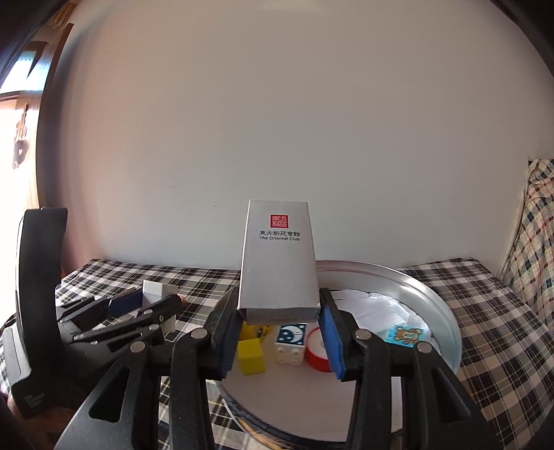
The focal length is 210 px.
the point at (426, 269) rearward offset from the point at (300, 392) (centimeters):
19.8
distance camera to the point at (110, 144) (centimeters):
38.9
the point at (332, 380) z-depth (centimeters):
17.3
distance from camera to the point at (356, 255) (centimeters):
40.5
est. distance the point at (332, 380) to the point at (151, 255) (centimeters):
50.0
the point at (110, 144) to the point at (405, 222) straight line (centimeters):
73.2
viewer distance to the point at (151, 255) (centimeters):
47.8
camera range to the point at (405, 222) (centimeters):
36.8
